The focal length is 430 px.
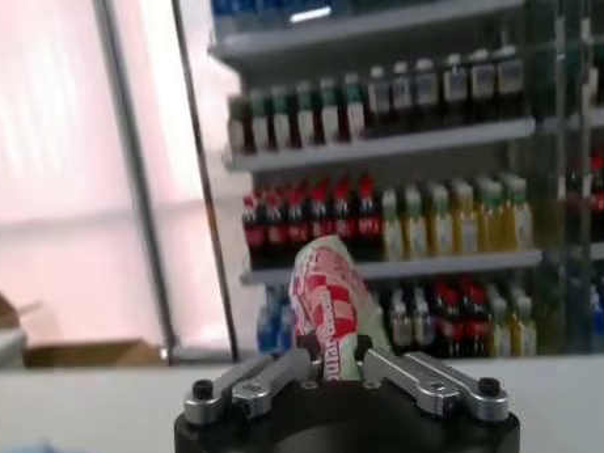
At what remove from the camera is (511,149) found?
4.667 feet

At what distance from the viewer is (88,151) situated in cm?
208.4

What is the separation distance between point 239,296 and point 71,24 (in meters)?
1.442

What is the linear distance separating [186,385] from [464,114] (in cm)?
102.5

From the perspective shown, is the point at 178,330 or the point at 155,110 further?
the point at 178,330

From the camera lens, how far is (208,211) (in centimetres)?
125.6

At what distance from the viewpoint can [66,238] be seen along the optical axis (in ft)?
7.276

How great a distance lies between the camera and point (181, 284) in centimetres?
216.2

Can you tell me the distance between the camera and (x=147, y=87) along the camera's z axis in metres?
1.974

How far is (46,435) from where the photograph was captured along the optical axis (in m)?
0.543

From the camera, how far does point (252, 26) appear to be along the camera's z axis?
4.224 feet

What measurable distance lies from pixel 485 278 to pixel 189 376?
1112 mm

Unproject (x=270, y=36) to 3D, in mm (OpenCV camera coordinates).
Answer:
(-90, -545, 1250)

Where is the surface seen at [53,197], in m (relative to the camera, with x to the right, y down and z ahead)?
(-1.256, -0.148, 2.182)

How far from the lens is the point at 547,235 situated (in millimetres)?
1159

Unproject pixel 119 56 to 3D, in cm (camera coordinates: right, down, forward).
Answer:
(-82.1, -76.3, 196.4)

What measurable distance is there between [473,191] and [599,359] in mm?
796

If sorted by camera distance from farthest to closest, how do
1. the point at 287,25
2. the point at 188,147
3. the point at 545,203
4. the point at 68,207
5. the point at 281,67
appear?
1. the point at 68,207
2. the point at 188,147
3. the point at 281,67
4. the point at 287,25
5. the point at 545,203

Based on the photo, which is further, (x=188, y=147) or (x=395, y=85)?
(x=188, y=147)

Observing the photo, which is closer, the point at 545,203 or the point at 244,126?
the point at 545,203

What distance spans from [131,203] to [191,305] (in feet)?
1.907

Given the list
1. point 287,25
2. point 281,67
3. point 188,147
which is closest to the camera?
point 287,25

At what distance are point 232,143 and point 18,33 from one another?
1458 mm
